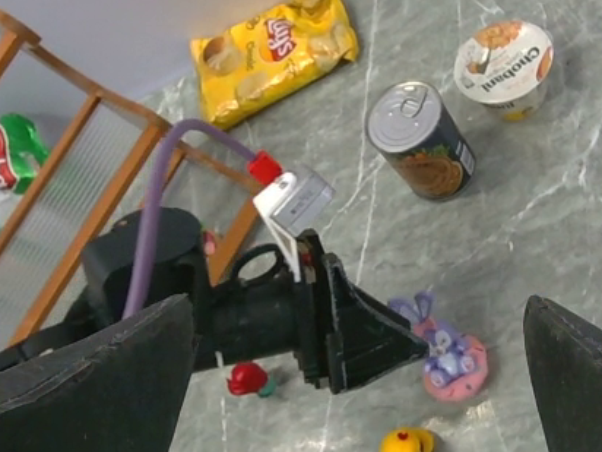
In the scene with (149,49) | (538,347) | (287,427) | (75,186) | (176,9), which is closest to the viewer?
(538,347)

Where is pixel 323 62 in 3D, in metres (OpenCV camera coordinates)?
(0.029, -0.199, 0.707)

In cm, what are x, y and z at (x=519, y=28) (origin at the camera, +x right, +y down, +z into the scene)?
(21.1, -19.2, 53.6)

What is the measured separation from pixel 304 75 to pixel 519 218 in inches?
13.14

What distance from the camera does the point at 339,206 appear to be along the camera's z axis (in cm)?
64.2

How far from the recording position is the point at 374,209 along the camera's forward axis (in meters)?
0.615

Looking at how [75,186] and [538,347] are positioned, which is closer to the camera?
[538,347]

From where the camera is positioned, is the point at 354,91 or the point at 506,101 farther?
the point at 354,91

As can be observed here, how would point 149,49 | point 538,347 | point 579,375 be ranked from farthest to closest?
point 149,49 > point 538,347 > point 579,375

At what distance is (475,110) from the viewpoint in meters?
0.593

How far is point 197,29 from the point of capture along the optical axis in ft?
2.747

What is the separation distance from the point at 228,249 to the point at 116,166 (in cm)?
14.9

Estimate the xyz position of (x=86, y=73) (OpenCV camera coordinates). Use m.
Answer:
(-0.310, -0.222, 0.892)

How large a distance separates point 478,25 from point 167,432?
615mm

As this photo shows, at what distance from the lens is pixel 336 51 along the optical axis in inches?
27.59

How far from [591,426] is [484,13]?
24.69 inches

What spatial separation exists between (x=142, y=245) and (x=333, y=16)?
48.6 cm

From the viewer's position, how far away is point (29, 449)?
8.5 cm

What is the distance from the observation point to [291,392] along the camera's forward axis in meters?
0.587

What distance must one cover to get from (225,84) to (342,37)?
17.4cm

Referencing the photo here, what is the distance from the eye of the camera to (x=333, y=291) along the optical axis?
389 millimetres

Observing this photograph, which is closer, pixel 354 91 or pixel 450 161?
pixel 450 161

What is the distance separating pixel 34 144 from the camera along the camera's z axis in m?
0.901
